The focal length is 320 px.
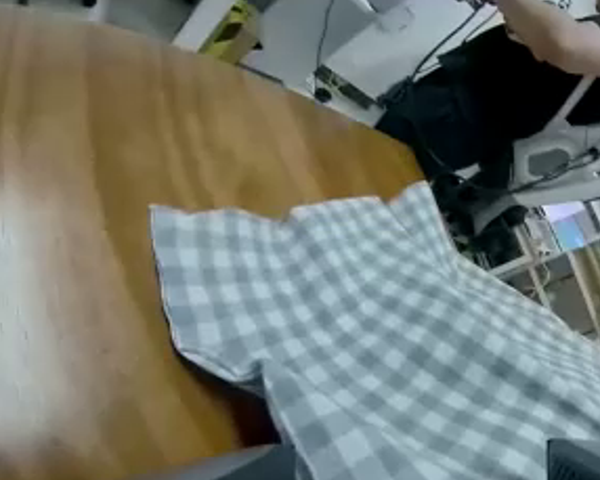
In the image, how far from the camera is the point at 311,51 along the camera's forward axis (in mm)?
1493

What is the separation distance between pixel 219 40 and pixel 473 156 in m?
0.816

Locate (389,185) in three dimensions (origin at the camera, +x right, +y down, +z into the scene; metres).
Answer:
(0.094, -0.061, 0.342)

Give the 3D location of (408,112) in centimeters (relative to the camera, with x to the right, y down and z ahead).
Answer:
(23.1, -30.4, 70.4)

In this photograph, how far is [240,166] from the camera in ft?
0.673

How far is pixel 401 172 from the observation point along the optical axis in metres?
0.390

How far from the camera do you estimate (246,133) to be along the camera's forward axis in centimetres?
22.5

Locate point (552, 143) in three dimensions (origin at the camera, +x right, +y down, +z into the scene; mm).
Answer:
(581, -265, 608)

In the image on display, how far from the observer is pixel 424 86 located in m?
0.691

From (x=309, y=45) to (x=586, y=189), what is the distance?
1.325 meters

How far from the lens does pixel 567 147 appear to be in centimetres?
59.3

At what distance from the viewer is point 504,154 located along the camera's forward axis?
2.316 ft

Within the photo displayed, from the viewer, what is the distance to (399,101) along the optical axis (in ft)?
2.410

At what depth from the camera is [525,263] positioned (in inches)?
65.82

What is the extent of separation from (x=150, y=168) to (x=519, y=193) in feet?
2.837
